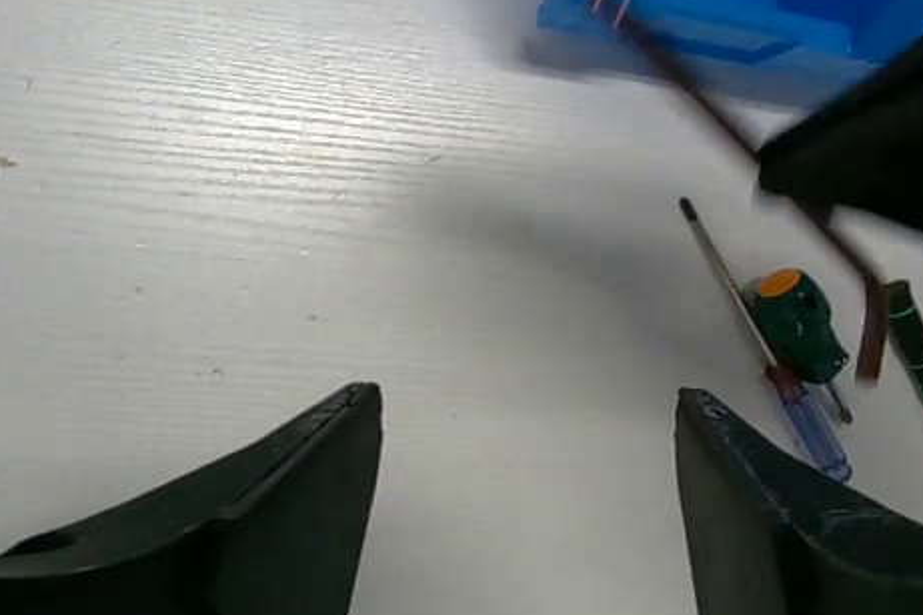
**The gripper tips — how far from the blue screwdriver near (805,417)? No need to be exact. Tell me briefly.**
The separation between the fingertips and the blue screwdriver near (805,417) measures 29 centimeters.

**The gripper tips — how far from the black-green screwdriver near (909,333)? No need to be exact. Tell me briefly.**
The separation between the fingertips and the black-green screwdriver near (909,333) measures 34 centimeters.

